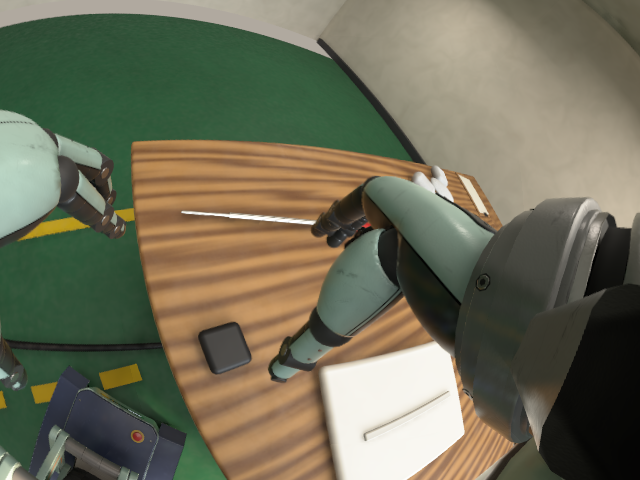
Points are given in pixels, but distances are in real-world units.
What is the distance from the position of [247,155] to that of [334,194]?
0.813ft

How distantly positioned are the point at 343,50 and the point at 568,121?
12.746 feet

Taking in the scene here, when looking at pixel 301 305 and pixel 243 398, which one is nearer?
pixel 243 398

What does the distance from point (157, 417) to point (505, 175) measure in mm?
3697

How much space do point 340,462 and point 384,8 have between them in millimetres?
5223

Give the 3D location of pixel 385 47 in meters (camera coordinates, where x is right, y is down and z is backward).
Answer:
(1.058, -3.109, -3.316)

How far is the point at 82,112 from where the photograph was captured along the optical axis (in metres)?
1.054

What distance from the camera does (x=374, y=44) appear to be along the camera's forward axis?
3.443 m

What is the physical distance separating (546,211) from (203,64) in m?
2.800

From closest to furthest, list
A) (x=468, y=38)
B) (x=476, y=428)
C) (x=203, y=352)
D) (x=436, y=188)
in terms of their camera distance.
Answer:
(x=203, y=352)
(x=476, y=428)
(x=436, y=188)
(x=468, y=38)

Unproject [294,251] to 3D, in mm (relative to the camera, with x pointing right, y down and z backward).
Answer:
(-51, 23, -522)

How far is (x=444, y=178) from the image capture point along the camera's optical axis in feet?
3.834

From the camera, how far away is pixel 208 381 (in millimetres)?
318

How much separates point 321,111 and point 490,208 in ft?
6.425

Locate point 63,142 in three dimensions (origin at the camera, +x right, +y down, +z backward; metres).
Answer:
(-0.104, -0.039, -0.063)

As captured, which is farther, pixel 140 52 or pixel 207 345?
pixel 140 52

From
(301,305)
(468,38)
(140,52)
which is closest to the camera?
(301,305)

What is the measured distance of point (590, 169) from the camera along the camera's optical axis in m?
1.668

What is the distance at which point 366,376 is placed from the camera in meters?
0.437

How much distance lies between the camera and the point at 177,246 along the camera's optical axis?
390 millimetres

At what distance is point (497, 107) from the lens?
2.382 m

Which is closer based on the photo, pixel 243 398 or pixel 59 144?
pixel 59 144

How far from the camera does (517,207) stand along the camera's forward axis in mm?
2463
